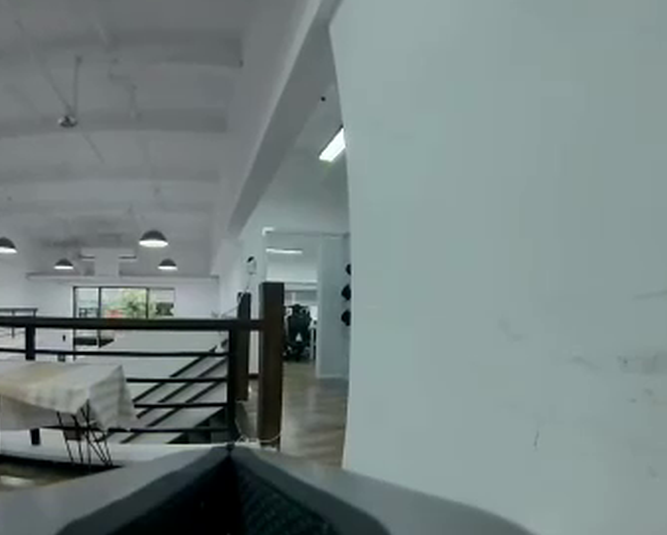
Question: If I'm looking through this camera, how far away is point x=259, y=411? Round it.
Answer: ~1.9 m

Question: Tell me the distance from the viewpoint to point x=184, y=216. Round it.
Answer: ~5.0 m

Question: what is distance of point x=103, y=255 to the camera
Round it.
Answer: ~4.2 m

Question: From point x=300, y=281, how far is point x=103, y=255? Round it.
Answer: ~3.5 m

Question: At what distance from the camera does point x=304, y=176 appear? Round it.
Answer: ~4.8 m

